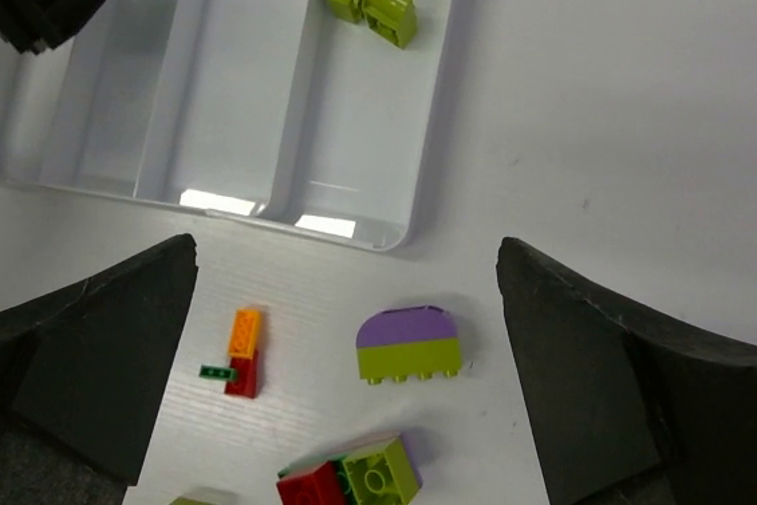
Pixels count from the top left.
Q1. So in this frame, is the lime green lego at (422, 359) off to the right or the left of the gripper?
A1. Right

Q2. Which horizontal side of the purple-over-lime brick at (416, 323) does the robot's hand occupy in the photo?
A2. Left

